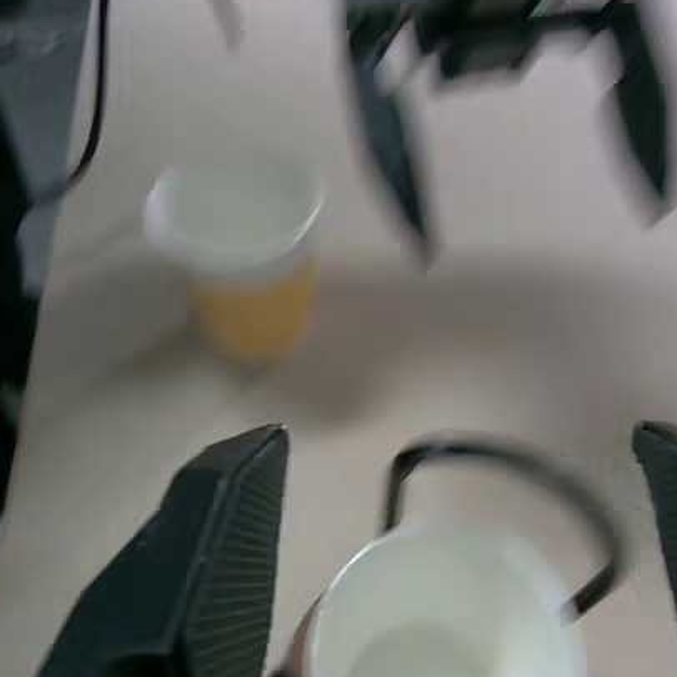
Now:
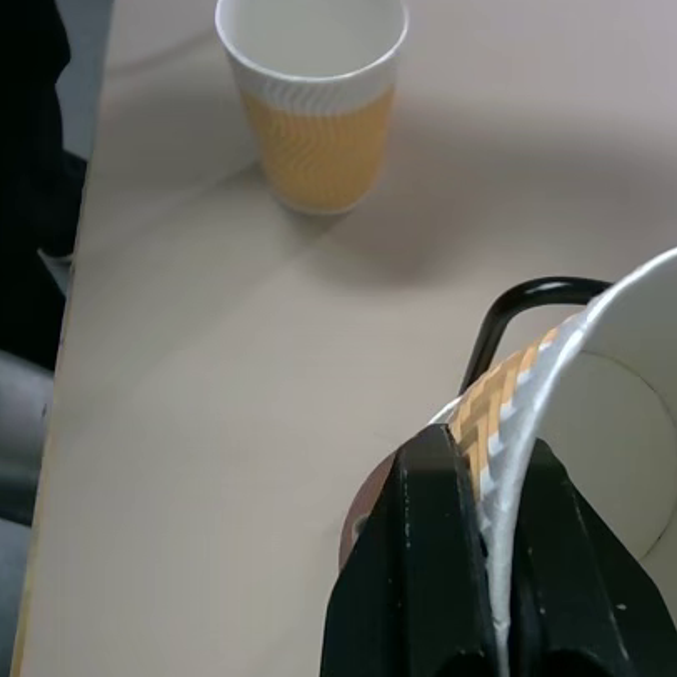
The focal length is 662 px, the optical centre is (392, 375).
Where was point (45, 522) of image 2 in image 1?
out of view
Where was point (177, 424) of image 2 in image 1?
hidden
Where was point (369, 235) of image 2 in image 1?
[298, 380]
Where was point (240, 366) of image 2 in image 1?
hidden
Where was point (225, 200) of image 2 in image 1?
[166, 357]
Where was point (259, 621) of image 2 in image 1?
out of view
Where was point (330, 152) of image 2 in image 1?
[257, 313]
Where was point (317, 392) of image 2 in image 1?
hidden
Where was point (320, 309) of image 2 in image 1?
hidden
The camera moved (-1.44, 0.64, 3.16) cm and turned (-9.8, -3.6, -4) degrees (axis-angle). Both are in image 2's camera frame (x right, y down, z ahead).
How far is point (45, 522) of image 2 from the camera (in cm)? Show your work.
Same point in image 1: out of view, so can't triangulate
Depth by eye ≈ 24.4 cm
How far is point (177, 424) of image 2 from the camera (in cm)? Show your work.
Same point in image 1: hidden, so can't triangulate
Depth by eye ≈ 26.3 cm
